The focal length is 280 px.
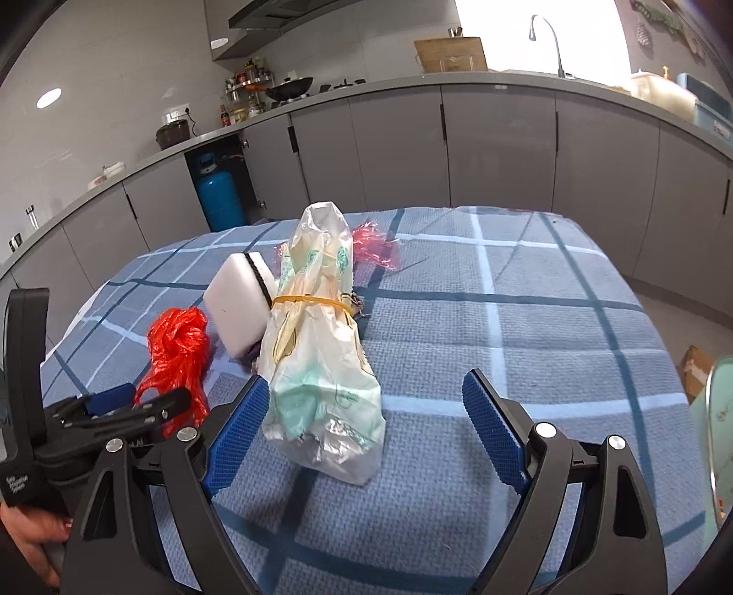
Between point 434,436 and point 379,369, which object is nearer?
point 434,436

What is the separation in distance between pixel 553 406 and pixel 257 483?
0.19m

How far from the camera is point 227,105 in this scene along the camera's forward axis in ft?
5.53

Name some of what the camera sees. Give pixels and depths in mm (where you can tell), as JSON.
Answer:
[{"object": "printed bag", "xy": [321, 366], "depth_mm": 132}, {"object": "pale green basin", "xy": [719, 440]}]

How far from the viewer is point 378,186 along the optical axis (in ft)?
4.08

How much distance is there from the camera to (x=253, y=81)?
1.60 m

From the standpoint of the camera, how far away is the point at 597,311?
0.18 m

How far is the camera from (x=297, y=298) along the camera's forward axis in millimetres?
146

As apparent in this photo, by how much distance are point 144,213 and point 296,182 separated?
88.7cm

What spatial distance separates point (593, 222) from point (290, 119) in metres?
1.49

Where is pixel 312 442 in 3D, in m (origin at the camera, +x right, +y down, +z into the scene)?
(-0.024, 0.068, 0.121)

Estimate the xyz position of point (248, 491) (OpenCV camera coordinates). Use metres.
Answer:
(-0.067, 0.113, 0.129)

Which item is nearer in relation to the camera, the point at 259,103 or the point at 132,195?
the point at 132,195

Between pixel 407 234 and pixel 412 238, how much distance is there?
0.036 ft

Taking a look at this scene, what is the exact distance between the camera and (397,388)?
0.17 meters

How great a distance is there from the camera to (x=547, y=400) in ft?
0.47

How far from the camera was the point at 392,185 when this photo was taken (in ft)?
3.94

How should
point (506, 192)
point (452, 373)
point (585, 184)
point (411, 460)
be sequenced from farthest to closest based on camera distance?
point (506, 192) > point (585, 184) > point (452, 373) > point (411, 460)
